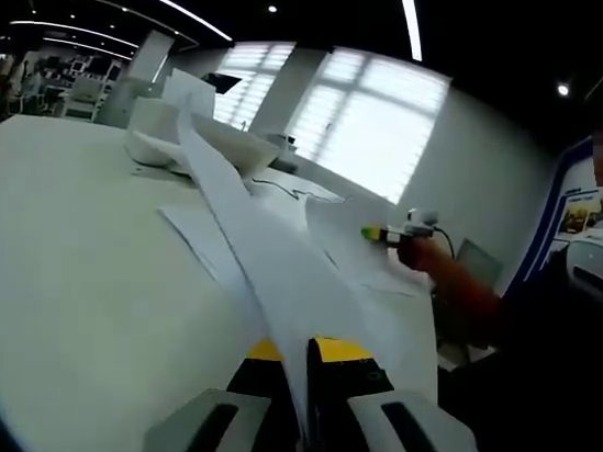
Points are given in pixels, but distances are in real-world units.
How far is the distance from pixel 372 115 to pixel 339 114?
41.7 centimetres

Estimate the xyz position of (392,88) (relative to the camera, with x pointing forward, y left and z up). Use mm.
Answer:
(2305, -1105, 1687)

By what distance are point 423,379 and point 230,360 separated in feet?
0.692

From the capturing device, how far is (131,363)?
0.304ft

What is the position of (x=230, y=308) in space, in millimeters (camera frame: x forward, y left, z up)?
(192, 64, -74)

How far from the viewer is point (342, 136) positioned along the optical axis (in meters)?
2.618

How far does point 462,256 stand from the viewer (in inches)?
56.77

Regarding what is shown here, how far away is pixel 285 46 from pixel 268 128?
157.6cm

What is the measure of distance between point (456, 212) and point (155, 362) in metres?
2.615

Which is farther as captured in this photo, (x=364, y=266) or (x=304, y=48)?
(x=304, y=48)

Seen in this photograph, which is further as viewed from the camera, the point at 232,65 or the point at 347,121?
the point at 232,65

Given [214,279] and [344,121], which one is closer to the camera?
[214,279]

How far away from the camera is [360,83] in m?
2.472

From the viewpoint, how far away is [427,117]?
215.1 cm

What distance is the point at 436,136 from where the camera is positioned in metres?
2.121

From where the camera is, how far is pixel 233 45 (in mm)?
3450

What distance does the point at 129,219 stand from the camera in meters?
0.226

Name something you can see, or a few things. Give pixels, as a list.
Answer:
- printer (174, 142)
- white sheet (234, 218)
- white table (47, 251)
